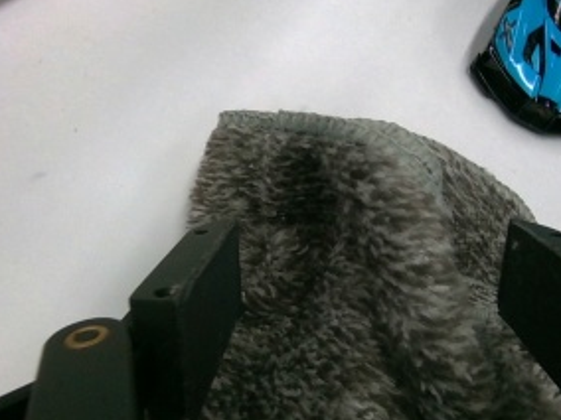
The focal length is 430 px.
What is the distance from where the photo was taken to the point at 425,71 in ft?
0.60

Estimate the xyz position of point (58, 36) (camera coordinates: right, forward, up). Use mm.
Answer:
(-93, 195, 73)

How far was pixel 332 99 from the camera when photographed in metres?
0.18

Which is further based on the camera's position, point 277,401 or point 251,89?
point 251,89

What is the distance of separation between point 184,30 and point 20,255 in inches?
4.40

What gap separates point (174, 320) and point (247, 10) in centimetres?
17.2

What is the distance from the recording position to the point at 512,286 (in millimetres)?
89

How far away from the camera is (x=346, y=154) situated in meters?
0.09

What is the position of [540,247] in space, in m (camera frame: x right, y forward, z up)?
(0.052, 0.079, -0.007)

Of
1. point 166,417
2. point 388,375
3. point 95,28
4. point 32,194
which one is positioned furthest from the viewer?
point 95,28

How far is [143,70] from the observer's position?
0.19 meters

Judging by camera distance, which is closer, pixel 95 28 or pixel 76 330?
pixel 76 330

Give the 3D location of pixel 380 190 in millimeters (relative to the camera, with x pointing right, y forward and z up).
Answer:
(21, 86, 4)

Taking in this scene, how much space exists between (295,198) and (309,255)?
1.7 centimetres

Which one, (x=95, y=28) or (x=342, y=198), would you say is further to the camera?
(x=95, y=28)

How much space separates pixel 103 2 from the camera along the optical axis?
0.20 m

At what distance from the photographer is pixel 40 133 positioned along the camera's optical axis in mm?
177

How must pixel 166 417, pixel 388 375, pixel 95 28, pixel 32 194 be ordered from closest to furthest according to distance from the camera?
1. pixel 166 417
2. pixel 388 375
3. pixel 32 194
4. pixel 95 28

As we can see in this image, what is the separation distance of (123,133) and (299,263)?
0.320 ft

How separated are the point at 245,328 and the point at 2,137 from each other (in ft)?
0.42

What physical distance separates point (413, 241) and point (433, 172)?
0.077ft

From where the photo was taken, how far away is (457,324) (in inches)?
3.02

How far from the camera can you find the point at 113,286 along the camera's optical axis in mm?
153
